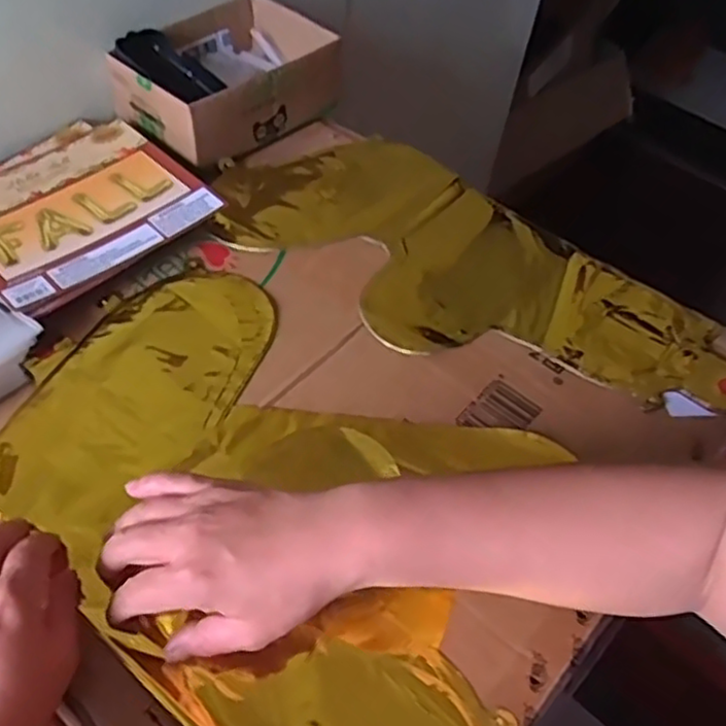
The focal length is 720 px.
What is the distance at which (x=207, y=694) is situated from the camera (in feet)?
1.23

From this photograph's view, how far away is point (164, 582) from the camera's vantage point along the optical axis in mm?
344

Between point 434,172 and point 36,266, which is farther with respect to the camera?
point 434,172

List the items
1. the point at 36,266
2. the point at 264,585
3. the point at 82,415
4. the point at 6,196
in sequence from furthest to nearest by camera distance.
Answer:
the point at 6,196
the point at 36,266
the point at 82,415
the point at 264,585

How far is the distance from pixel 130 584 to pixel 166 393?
16.3 cm

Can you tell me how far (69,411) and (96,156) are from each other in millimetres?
265

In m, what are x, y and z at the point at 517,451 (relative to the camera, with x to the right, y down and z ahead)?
(0.105, 0.061, 0.500)

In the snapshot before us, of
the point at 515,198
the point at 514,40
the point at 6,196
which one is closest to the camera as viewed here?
the point at 6,196

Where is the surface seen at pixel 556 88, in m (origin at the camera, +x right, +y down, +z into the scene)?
(0.470, -0.672, 1.847)

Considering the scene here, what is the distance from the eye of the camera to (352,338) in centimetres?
54.4

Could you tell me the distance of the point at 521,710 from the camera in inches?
15.52

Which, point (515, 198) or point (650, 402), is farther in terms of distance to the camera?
point (515, 198)

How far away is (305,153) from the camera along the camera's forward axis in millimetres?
690

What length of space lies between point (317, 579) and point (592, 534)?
0.14 meters

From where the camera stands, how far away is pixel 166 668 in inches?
14.93

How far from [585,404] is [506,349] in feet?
0.23

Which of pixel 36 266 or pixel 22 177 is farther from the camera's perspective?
pixel 22 177

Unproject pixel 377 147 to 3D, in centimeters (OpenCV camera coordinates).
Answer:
(1.2, -20.5, 70.2)

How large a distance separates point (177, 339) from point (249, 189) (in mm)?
194

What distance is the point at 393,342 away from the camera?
0.55 m

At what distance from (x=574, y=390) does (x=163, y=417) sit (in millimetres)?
299

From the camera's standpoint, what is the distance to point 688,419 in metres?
0.55

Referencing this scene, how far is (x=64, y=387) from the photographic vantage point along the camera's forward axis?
1.587 feet
